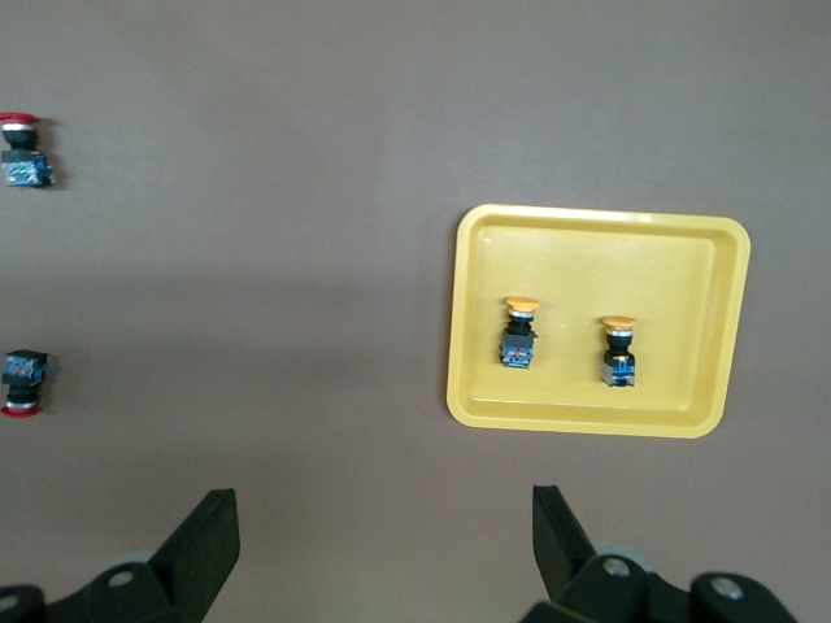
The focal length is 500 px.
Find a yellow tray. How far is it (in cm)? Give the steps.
Location: (670, 271)
Endpoints: (453, 313), (737, 330)
Size in pixels = √((737 − 453)² + (330 − 313)²) = 285 px
Real size ≈ 33.3 cm
Depth = focal length × real size ÷ size in pixels = 500 × 33.3 ÷ 285 = 58.4 cm
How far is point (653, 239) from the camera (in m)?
0.588
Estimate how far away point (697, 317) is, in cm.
60.5
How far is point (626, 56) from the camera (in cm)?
55.2
